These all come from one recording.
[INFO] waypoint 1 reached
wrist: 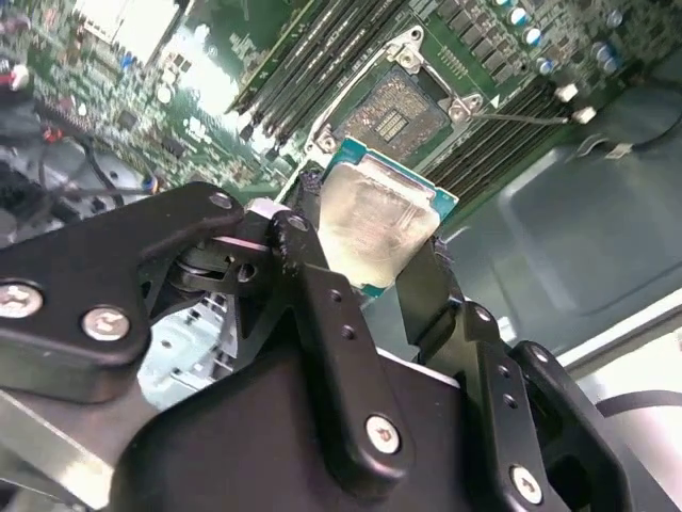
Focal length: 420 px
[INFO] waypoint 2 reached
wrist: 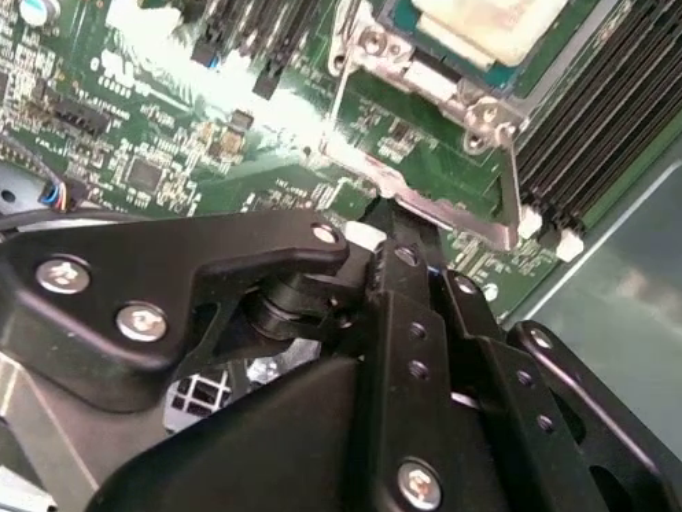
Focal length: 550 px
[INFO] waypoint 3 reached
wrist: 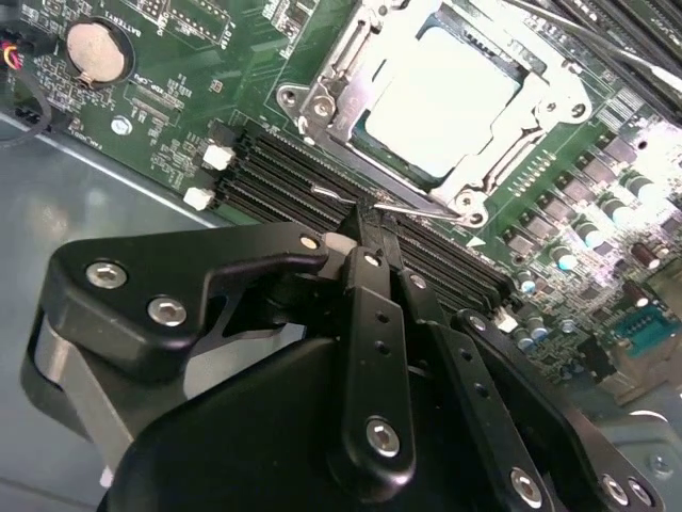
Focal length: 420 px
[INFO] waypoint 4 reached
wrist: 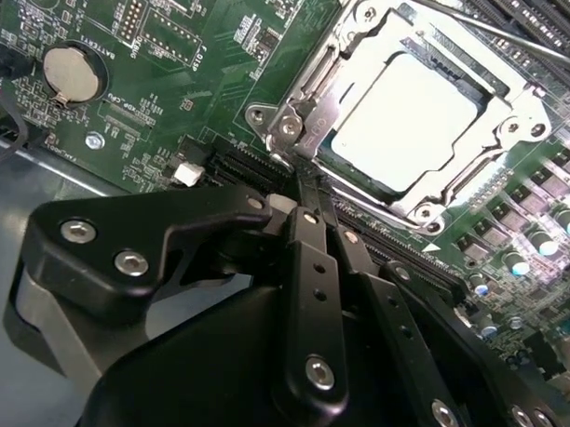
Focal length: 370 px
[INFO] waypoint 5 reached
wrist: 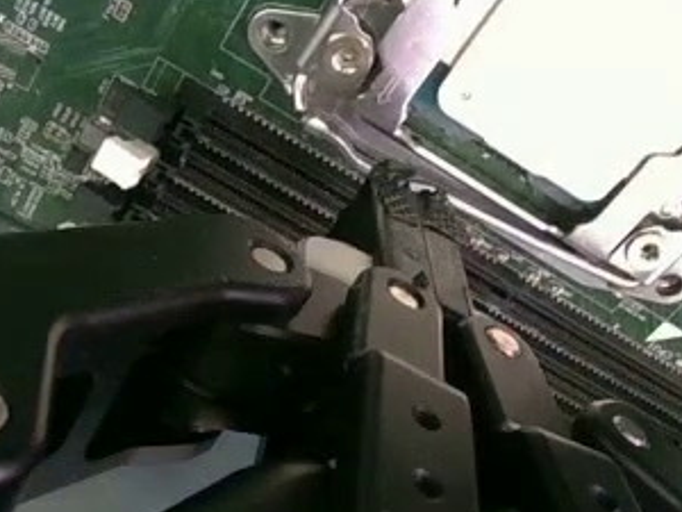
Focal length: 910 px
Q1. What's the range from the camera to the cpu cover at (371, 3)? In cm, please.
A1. 15.3 cm

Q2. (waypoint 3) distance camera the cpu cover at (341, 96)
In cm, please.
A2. 15.3 cm

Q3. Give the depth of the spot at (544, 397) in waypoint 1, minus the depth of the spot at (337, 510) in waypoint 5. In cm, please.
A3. 2.3 cm

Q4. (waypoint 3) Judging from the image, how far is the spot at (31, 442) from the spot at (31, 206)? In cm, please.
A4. 16.2 cm

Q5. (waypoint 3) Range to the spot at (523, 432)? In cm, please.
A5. 9.6 cm

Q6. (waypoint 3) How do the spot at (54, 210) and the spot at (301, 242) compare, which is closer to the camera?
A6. The spot at (301, 242)

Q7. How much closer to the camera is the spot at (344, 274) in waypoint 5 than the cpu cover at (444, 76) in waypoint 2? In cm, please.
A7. 5.1 cm

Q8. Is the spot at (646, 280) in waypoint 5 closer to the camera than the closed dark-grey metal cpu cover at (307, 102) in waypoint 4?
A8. No

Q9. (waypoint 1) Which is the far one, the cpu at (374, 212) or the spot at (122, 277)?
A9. The cpu at (374, 212)

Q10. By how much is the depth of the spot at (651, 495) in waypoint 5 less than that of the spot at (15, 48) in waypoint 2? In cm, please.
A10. 7.7 cm

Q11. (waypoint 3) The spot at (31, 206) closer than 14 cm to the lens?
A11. No

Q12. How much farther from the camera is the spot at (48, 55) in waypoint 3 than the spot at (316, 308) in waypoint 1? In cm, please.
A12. 7.5 cm

